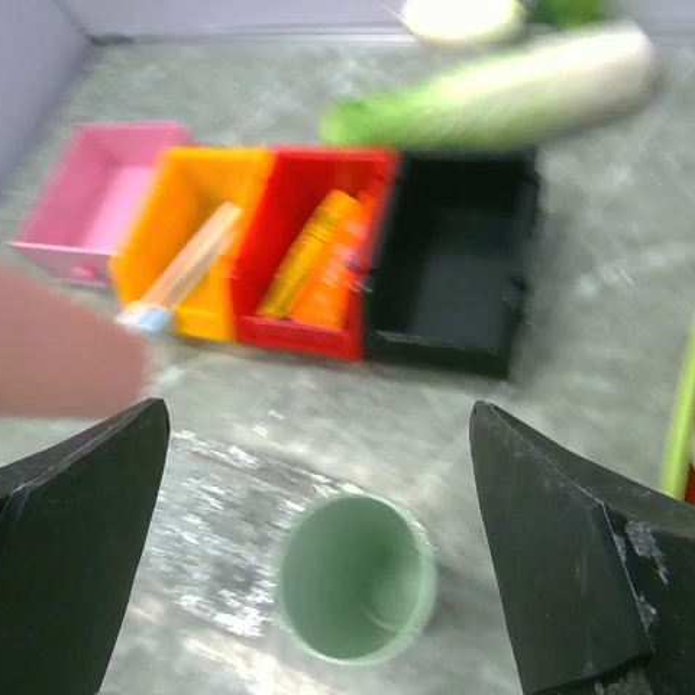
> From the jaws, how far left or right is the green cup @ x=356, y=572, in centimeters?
Right 2 cm
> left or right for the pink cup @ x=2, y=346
Left
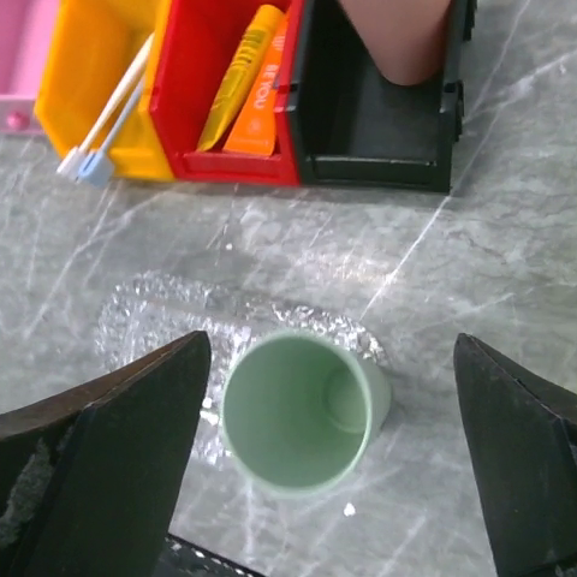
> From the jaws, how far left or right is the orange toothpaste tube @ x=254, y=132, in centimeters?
Left 7 cm
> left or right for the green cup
Left
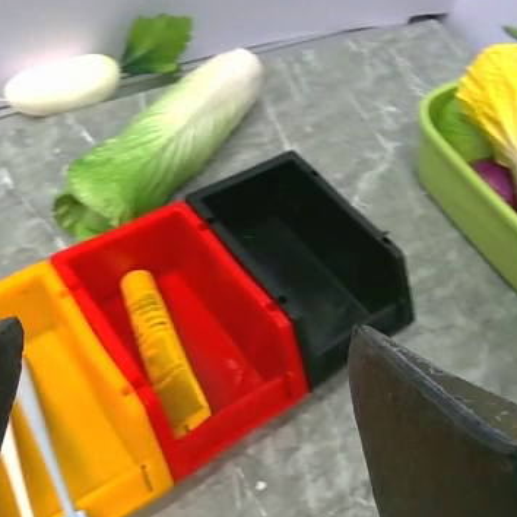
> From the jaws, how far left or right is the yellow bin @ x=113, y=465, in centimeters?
Left 6 cm
